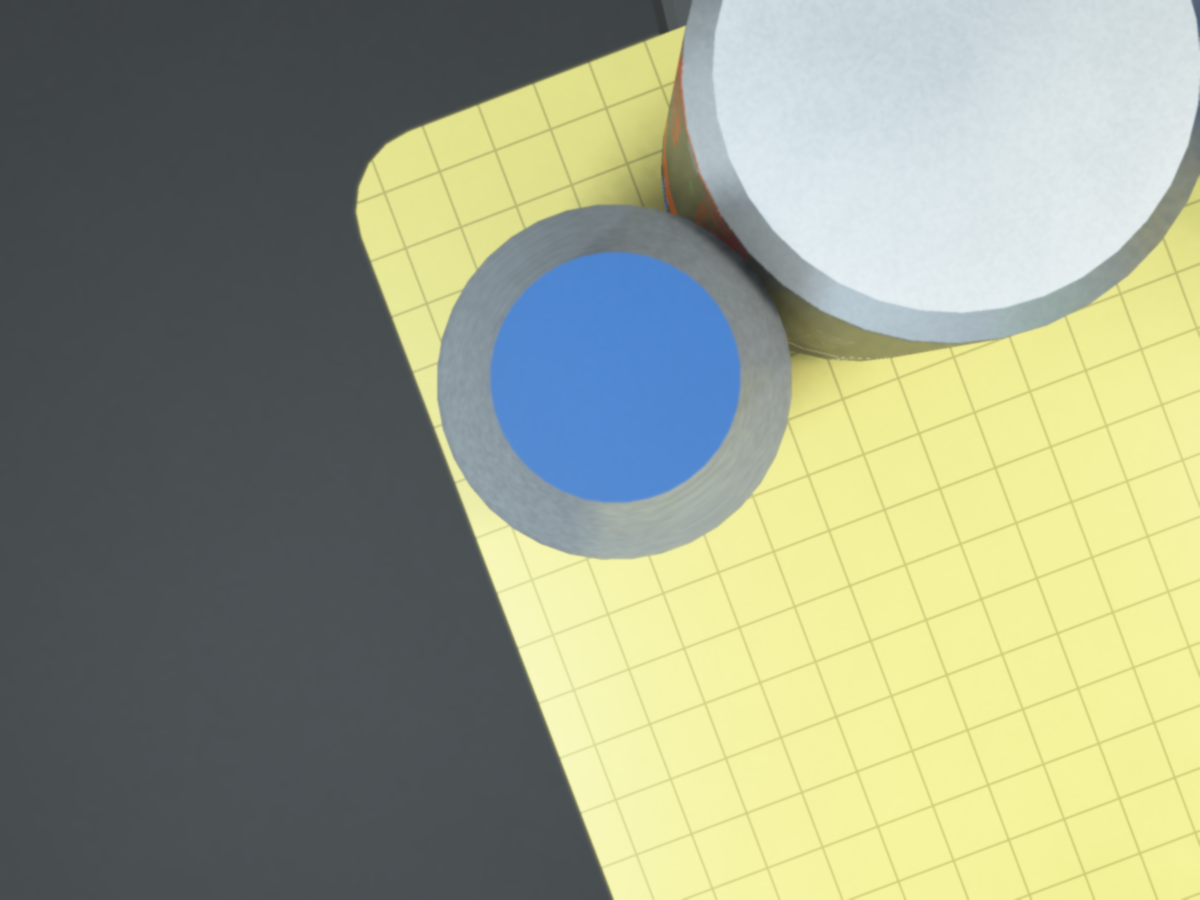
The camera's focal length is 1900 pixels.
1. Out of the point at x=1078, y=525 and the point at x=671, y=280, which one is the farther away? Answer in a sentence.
The point at x=1078, y=525, it's more distant.
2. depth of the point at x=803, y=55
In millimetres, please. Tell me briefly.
Approximately 257 millimetres.
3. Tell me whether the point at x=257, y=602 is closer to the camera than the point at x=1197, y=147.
No
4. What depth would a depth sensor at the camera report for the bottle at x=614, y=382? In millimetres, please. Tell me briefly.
Around 227 millimetres.
